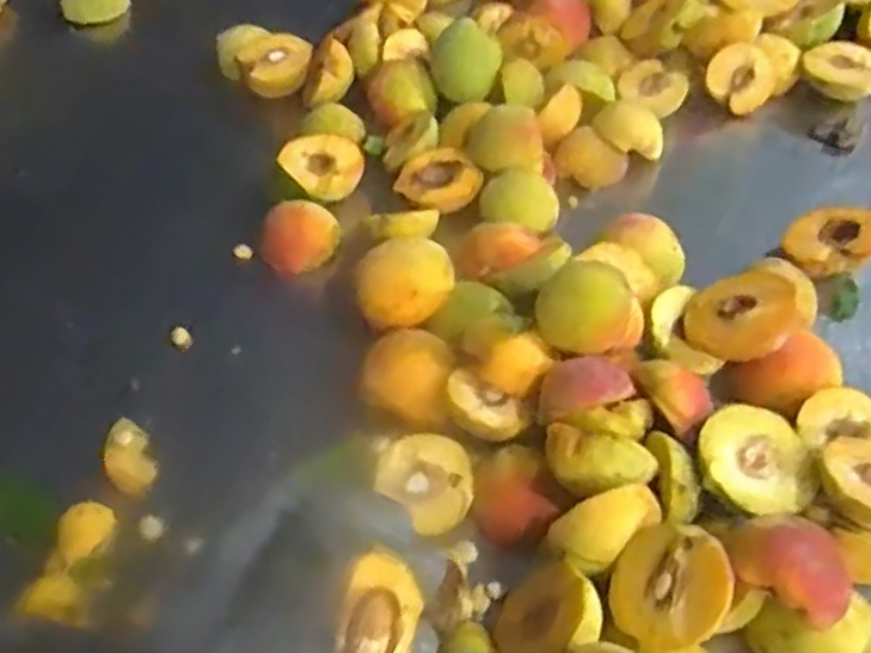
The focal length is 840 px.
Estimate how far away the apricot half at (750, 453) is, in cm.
46.8
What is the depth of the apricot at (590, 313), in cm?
51.3
